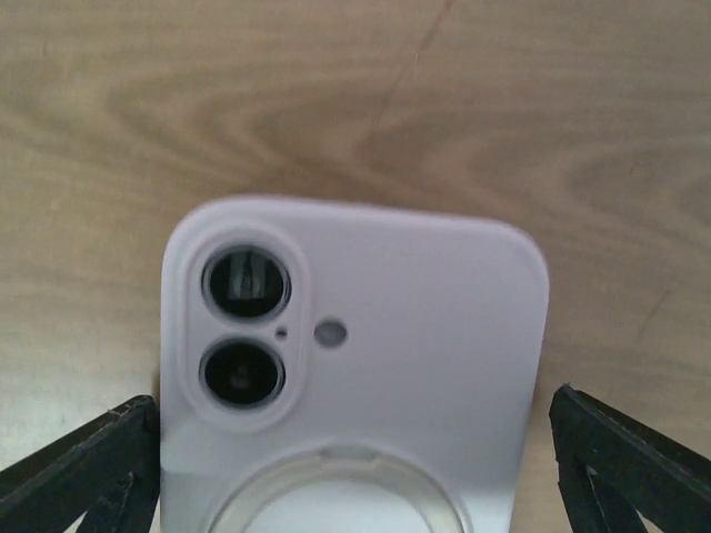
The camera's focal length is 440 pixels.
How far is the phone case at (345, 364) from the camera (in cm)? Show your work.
True span: about 7.5 cm
Opposite edges: (161, 364), (537, 364)
Apparent span = 537 - 161 = 376 px
Distance = focal length * true span / apparent span = 440 * 7.5 / 376 = 8.8 cm
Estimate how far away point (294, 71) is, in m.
0.087
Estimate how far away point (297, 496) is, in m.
0.088
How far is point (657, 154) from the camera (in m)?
0.094
